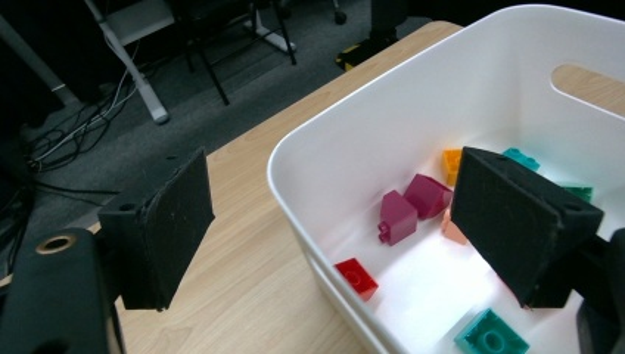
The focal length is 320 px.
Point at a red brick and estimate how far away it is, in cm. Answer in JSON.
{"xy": [357, 279], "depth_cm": 26.1}
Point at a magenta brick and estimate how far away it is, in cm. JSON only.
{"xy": [398, 217], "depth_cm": 27.3}
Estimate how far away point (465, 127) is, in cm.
32.2
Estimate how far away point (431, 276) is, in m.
0.27
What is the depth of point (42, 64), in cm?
168.5
